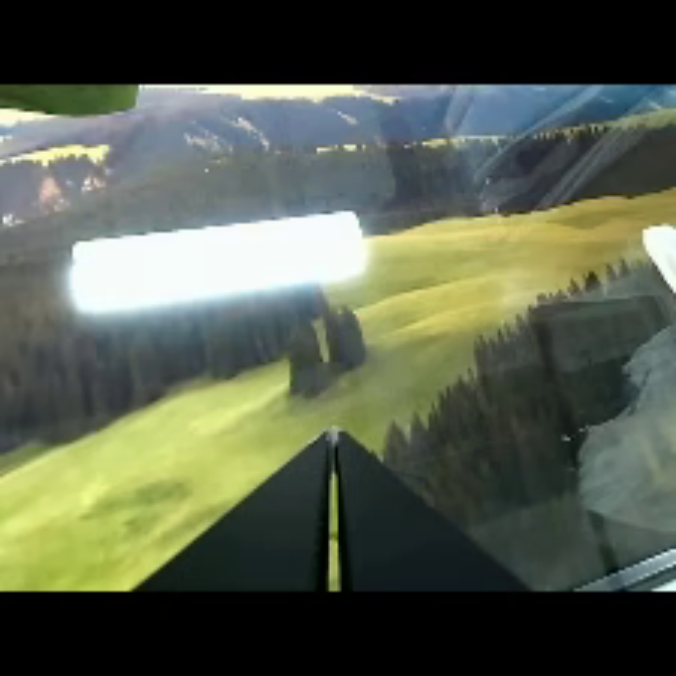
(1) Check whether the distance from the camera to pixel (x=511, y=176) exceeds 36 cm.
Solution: yes
